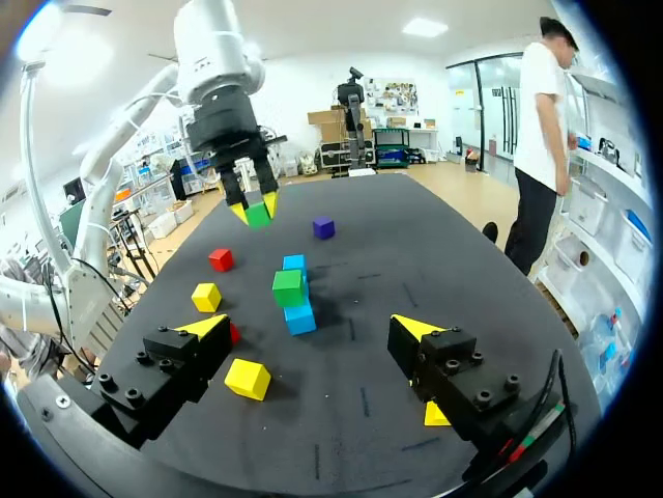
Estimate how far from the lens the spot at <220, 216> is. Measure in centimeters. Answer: Around 60.3cm.
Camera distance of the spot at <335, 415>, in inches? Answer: 5.8in.
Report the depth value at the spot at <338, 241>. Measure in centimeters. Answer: Roughly 39.9cm.
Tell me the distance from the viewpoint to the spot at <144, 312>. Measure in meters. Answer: 0.277m from the camera.
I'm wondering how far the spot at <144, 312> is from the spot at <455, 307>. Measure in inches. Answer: Estimated: 18.8in.
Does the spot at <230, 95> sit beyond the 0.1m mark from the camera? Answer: yes
